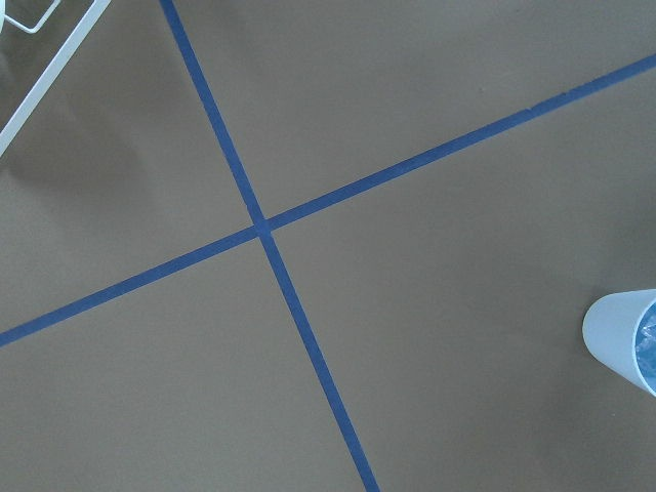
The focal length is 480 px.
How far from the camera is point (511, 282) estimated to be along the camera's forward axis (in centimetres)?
37.8

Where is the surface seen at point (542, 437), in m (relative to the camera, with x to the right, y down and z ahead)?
(0.168, 0.148, 0.374)

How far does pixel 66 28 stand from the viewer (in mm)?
382

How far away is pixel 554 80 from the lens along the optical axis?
0.38 metres

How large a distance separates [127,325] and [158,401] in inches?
2.56

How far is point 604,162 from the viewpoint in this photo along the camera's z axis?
1.245 feet

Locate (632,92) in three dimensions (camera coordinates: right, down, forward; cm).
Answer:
(24.4, -12.5, 38.1)

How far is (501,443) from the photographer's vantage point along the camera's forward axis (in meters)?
0.37

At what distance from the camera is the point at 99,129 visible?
384 mm

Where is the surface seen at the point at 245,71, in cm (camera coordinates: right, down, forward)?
(-6.7, -14.3, 38.5)

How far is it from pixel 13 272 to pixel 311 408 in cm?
26.2

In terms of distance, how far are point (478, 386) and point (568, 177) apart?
0.594 ft

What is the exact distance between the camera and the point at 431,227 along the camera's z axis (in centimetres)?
38.0

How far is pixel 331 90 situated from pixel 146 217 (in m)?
0.18

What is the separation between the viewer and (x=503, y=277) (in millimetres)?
378

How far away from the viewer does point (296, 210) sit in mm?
381

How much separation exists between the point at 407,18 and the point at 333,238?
187mm

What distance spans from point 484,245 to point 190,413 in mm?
269
